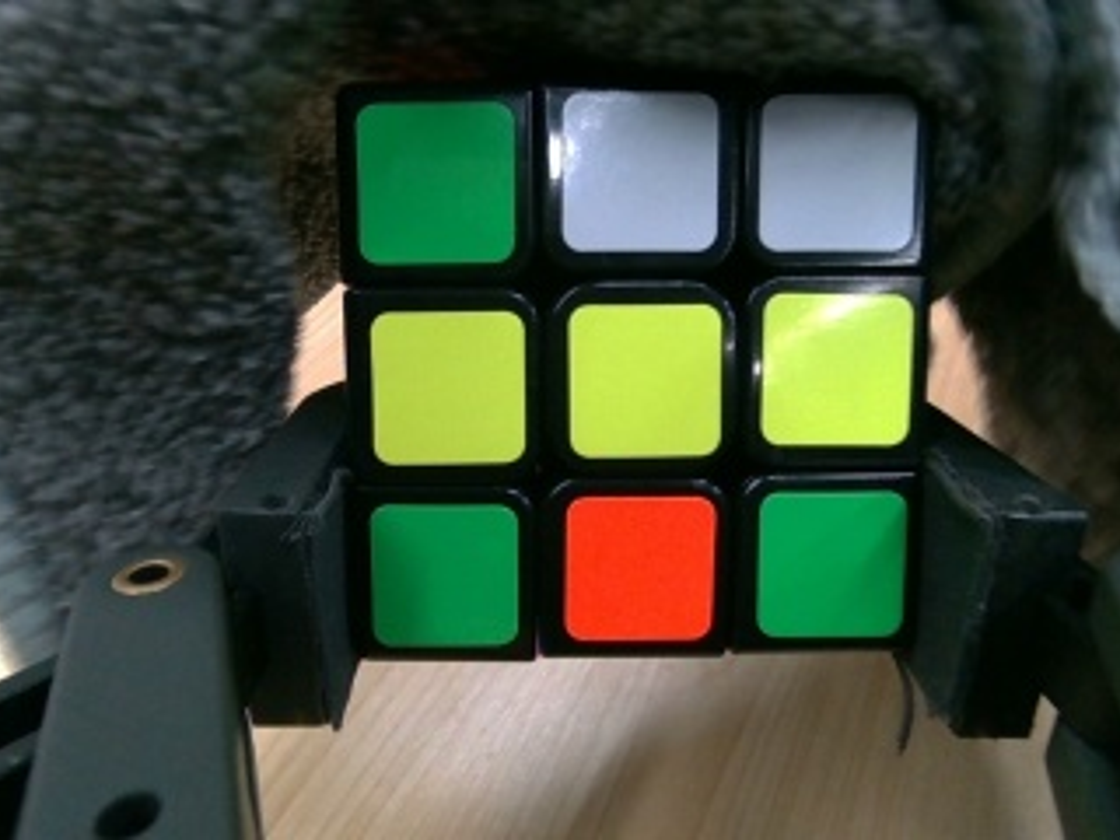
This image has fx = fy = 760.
Q1. If the cube at (x=631, y=565) stays put, which way does the grey knitted woollen cloth at (x=75, y=141) go to reach it, right or left? Answer in JSON.
A1. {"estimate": "right"}

Q2. The grey knitted woollen cloth at (x=75, y=141) doesn't move. Which direction in the frame, up or down, does the cube at (x=631, y=565) have to travel to reach it? Answer in JSON.
A2. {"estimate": "up"}

Q3. Is the cube at (x=631, y=565) narrow enough to fit between gripper fingers that open to 2 in? Answer in JSON.
A3. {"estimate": true}

